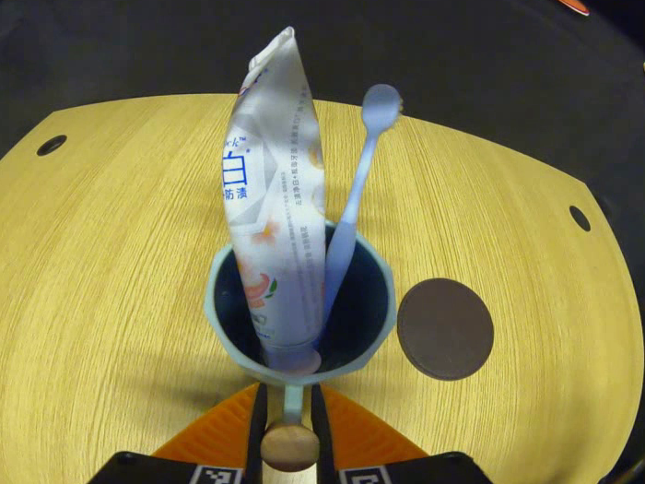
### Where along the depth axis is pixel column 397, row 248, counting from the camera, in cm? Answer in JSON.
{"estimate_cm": 28.9}

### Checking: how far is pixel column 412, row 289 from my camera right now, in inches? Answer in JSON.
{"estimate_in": 10.2}

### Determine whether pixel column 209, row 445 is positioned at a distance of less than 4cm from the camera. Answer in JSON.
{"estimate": false}

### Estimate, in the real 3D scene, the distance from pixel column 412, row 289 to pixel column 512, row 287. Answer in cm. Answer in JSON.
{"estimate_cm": 14.4}

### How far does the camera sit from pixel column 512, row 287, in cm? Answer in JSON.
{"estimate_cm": 28.9}

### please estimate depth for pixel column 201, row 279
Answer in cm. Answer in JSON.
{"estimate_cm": 23.9}

